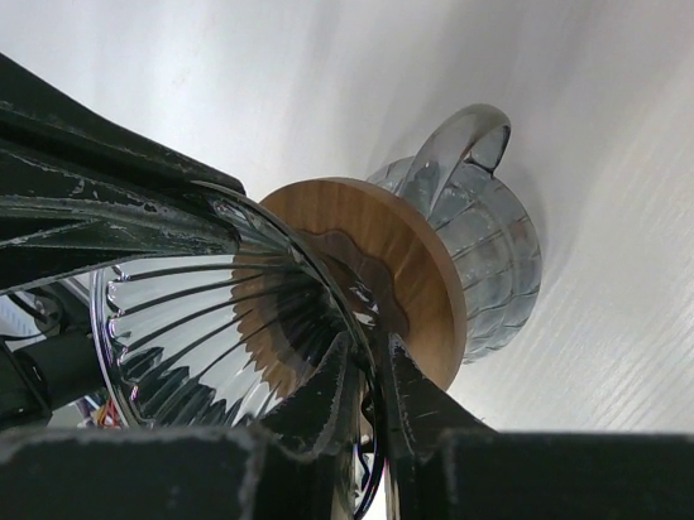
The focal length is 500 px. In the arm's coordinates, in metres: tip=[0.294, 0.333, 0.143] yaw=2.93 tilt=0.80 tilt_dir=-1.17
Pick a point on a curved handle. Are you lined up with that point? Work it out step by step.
Curved handle: pixel (426, 177)
Spot straight below the gripper: (398, 326)
Gap right in the picture ≈ -0.003 m
Gap up in the picture ≈ 0.047 m
Picture right, in the arm's axes = (cos(yaw), sin(yaw)) = (cos(2.93), sin(2.93)) = (-0.978, 0.210)
Picture up, in the arm's axes = (-sin(yaw), cos(yaw)) = (-0.210, -0.978)
Move = gap right · picture right + gap up · picture up = -0.003 · (-0.978, 0.210) + 0.047 · (-0.210, -0.978) = (-0.007, -0.047) m
Target = tip + move = (0.294, 0.333) + (-0.007, -0.047) = (0.287, 0.286) m
Distance to move = √((-0.007)² + (-0.047)²) = 0.048 m
Lined up (within 0.02 m)? 0.048 ≥ 0.02, so no
